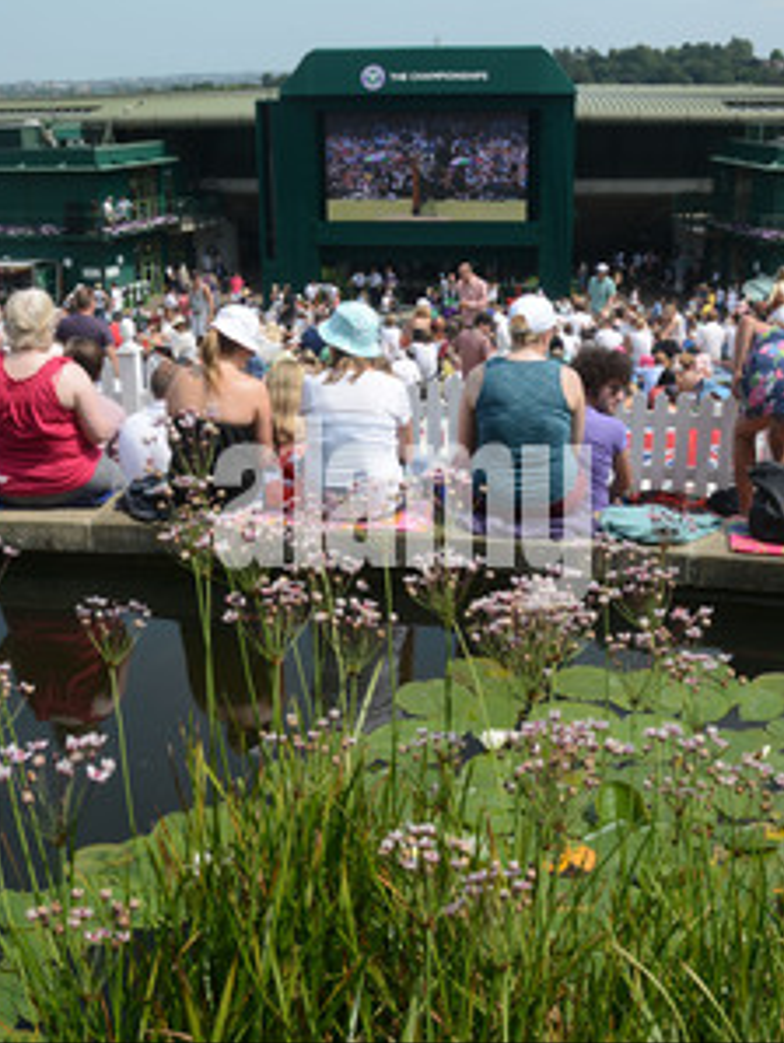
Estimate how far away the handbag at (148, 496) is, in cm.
478.5
